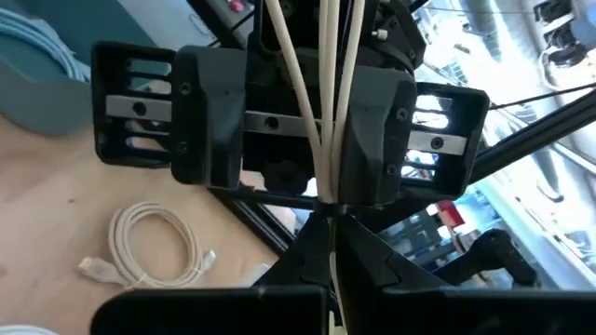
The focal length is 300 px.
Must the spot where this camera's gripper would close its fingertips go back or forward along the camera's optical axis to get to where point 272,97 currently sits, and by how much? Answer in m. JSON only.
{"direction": "forward", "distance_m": 0.034}

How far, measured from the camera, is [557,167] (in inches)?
151.16

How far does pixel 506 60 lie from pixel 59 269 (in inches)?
178.97

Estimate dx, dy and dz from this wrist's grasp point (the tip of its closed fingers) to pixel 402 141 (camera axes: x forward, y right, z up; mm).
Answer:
(23, 35, 32)

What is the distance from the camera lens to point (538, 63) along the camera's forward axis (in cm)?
341.7

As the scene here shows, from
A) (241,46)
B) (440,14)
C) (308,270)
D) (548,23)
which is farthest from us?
(440,14)

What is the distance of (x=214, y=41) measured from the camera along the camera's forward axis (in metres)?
0.746

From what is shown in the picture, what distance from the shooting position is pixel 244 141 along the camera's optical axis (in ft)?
0.494

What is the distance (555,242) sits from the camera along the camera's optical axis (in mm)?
3989

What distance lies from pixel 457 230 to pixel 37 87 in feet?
13.961

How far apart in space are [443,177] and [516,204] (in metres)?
5.144

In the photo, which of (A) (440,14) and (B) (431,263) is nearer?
(B) (431,263)

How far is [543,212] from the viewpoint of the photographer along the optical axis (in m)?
4.088

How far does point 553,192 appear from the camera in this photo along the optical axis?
12.995ft

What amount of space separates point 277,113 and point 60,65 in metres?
0.447

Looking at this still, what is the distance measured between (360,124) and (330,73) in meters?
0.022

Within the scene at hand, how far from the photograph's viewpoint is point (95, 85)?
5.23 inches

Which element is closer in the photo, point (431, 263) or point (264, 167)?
point (264, 167)

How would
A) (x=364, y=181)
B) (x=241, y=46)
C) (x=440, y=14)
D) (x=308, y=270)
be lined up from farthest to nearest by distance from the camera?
1. (x=440, y=14)
2. (x=241, y=46)
3. (x=364, y=181)
4. (x=308, y=270)

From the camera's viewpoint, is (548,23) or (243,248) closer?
(243,248)

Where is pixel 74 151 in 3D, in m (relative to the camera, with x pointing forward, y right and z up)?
(0.380, -0.288, 0.025)

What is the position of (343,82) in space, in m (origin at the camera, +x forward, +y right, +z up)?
(0.108, 0.015, 0.032)

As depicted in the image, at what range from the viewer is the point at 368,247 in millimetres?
76

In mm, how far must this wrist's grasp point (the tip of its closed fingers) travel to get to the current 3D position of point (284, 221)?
614

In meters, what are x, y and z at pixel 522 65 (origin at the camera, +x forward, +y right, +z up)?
(3.531, 2.633, 1.245)

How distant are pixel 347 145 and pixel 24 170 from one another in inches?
14.96

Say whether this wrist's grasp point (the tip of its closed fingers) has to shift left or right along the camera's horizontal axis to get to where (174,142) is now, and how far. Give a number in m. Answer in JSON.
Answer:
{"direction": "left", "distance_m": 0.064}
